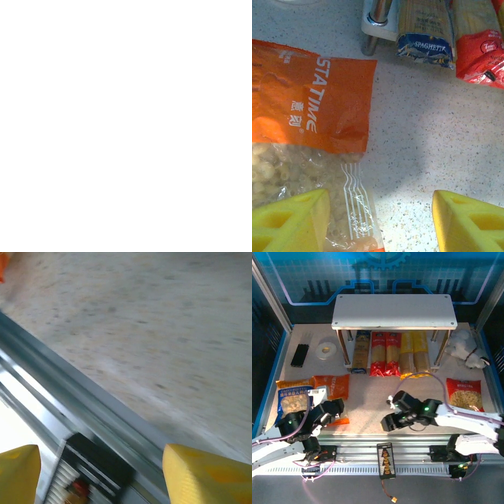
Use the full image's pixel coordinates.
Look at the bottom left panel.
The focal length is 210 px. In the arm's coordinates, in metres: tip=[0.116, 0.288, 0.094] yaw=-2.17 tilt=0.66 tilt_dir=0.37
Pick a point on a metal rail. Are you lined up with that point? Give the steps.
Metal rail: at (65, 401)
Going straight down, the gripper lands at: (159, 410)
Gap right in the image ≈ -0.096 m
Gap up in the image ≈ -0.003 m
Image right, in the arm's axes = (cos(yaw), sin(yaw)) = (cos(-2.17), sin(-2.17)) = (-0.564, -0.826)
Image up, in the arm's axes = (-sin(yaw), cos(yaw)) = (0.826, -0.564)
Move = gap right × image right + gap up × image up = -0.096 × (-0.564, -0.826) + (-0.003) × (0.826, -0.564) = (0.052, 0.081) m
Target = tip + move = (0.116, 0.288) + (0.052, 0.081) = (0.168, 0.369) m
Length of the move = √(0.052² + 0.081²) = 0.096 m
Lined up (within 0.02 m)? 0.096 ≥ 0.02, so no
